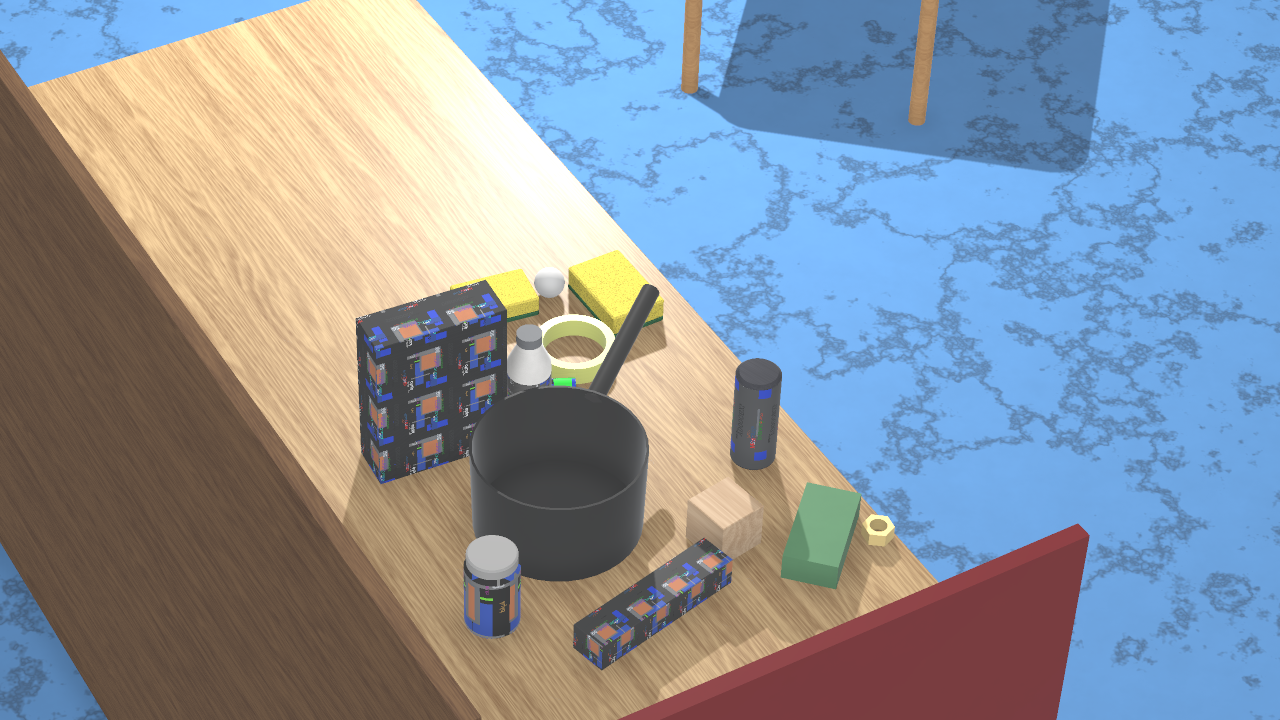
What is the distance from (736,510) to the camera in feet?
11.399

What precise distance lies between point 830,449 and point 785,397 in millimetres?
126

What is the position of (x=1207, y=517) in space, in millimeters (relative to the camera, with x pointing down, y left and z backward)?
(225, -812, -4468)

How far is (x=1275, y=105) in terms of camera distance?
5195 millimetres

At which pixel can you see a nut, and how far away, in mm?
[879,525], 3539 mm

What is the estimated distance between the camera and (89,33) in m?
5.243

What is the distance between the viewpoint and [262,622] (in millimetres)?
3300

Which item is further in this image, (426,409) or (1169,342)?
(1169,342)

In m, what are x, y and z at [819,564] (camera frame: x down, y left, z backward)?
(0.226, -0.199, -3.453)

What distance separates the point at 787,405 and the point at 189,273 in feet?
3.644

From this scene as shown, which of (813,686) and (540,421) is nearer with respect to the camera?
(813,686)

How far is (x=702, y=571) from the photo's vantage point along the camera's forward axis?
11.264 ft

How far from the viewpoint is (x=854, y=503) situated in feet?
11.561

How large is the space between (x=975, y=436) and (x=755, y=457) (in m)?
1.052

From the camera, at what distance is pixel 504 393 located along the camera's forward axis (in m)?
3.572

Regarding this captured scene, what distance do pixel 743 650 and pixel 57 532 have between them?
3.499ft

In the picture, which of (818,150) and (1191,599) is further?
(818,150)

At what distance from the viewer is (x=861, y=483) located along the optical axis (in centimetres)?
449.8

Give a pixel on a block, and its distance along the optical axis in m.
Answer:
(821, 535), 3.485 m
